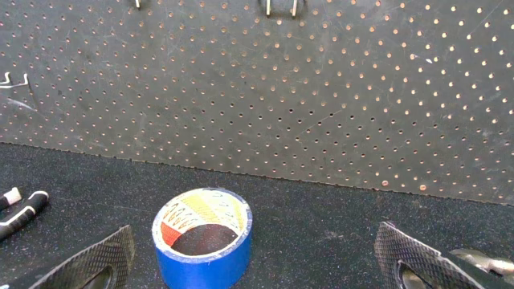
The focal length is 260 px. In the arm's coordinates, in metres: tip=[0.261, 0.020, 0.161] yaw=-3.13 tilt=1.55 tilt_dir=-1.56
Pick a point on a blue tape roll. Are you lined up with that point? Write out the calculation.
Blue tape roll: at (203, 236)
Where the gripper would land, going straight down: below the picture
Error right in the picture ≈ -0.051 m
Error up in the picture ≈ 0.129 m
Picture right, in the arm's axes = (cos(yaw), sin(yaw)) = (cos(-3.13), sin(-3.13)) = (-1.000, -0.012)
Picture up, in the arm's axes = (-sin(yaw), cos(yaw)) = (0.012, -1.000)
Move = error right · picture right + error up · picture up = -0.051 · (-1.000, -0.012) + 0.129 · (0.012, -1.000) = (0.053, -0.128) m
Goal = tip + move = (0.261, 0.020) + (0.053, -0.128) = (0.314, -0.108) m
Length of the move = √(0.053² + (-0.128)²) = 0.139 m
Lined up (within 0.02 m)? 0.139 ≥ 0.02, so no
